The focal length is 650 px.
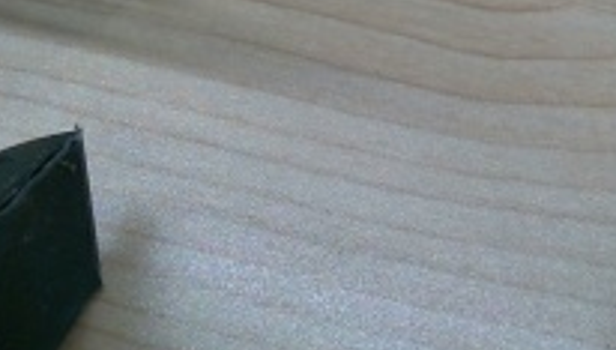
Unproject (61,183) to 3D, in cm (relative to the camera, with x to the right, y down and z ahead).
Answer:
(-2.8, 0.1, 7.6)

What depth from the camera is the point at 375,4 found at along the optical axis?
114mm

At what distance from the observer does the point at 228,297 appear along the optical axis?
0.10 m

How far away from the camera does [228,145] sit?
0.349 ft

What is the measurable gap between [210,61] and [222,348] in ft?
0.16

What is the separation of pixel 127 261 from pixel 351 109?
0.138 feet

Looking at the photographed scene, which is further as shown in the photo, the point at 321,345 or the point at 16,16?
the point at 16,16

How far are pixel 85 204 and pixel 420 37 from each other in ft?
0.20

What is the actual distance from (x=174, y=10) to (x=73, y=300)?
0.06 metres

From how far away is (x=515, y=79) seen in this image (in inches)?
4.21

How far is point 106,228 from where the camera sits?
10.3 cm

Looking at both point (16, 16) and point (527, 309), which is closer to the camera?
point (527, 309)

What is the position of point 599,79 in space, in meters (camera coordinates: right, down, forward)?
(0.049, -0.016, 0.106)

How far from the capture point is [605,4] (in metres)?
0.11

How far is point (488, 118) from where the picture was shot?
10.5 centimetres

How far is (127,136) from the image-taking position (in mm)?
108

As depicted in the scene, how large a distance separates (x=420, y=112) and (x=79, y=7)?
0.06 m

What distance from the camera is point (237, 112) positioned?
0.11 meters

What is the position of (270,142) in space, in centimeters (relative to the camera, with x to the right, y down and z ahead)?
(-0.6, -0.5, 10.6)
